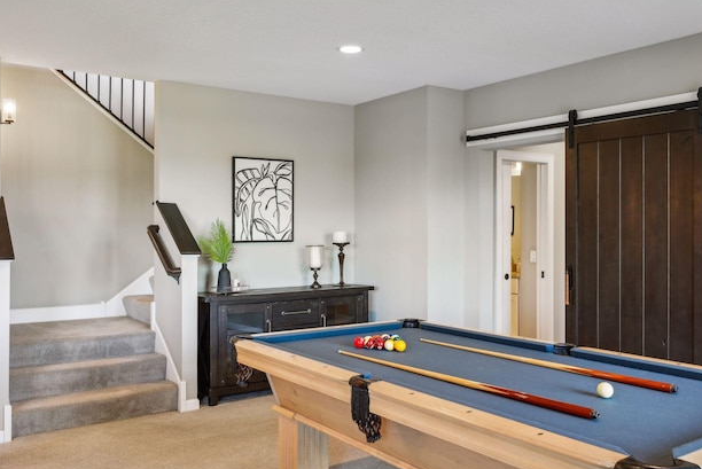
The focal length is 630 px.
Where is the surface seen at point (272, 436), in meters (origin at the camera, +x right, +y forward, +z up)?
(-0.50, 4.02, -1.28)

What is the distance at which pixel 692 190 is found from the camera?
3.79m

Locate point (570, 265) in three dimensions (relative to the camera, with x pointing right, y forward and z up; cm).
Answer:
(156, 449, -22)

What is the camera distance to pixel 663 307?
395 centimetres

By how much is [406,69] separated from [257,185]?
166cm

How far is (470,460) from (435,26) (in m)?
2.57

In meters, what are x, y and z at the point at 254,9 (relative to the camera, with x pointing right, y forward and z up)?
(-0.52, 3.38, 1.21)

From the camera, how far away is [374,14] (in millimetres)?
3449

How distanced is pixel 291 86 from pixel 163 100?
103 cm

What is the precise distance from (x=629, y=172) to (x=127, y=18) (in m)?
3.22

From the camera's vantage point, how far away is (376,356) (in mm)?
2703

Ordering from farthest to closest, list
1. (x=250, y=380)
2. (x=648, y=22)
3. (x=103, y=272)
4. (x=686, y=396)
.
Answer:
1. (x=103, y=272)
2. (x=250, y=380)
3. (x=648, y=22)
4. (x=686, y=396)

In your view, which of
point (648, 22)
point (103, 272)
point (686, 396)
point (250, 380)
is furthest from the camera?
point (103, 272)

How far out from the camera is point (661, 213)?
3954mm

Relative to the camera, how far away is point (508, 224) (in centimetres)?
550

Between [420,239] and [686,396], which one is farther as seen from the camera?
[420,239]

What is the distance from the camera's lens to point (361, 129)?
5.93 m

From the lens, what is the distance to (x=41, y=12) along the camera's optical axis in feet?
11.3

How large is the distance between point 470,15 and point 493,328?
9.21 ft

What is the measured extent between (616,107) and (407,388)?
2.95 m

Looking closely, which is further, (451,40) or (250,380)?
(250,380)

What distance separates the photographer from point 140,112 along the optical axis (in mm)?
6254

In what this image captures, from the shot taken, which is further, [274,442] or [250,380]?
[250,380]
